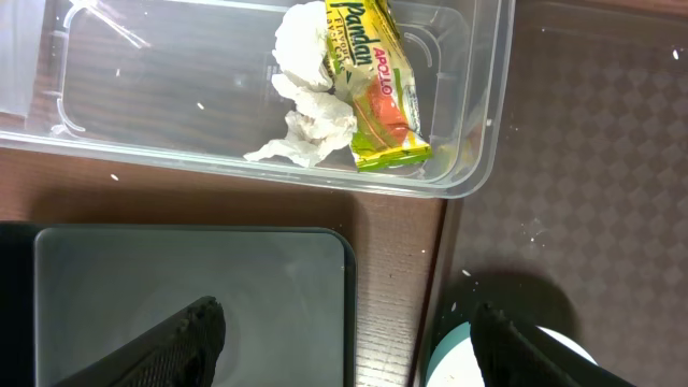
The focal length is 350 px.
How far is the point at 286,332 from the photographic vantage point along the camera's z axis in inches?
10.64

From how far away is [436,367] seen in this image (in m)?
0.23

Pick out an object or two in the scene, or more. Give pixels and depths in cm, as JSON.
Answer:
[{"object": "snack wrapper", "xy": [375, 87], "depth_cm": 24.6}]

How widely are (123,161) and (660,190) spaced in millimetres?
410

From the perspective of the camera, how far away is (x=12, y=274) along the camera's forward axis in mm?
259

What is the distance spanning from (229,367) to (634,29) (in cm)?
39.7

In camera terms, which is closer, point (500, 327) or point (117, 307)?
point (500, 327)

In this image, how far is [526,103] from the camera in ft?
0.85

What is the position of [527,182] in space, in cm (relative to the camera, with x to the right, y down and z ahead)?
(13.5, -0.9, 25.9)

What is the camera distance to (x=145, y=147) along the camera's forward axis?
0.27 m

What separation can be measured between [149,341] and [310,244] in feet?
0.66

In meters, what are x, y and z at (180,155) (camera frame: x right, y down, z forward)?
(-0.130, -0.031, 0.271)

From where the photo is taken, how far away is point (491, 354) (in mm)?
87

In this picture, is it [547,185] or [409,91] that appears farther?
[547,185]

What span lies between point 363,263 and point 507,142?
5.56 inches

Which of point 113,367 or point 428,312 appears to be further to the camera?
point 428,312

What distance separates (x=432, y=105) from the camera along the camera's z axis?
0.26 m

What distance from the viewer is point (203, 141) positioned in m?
0.27
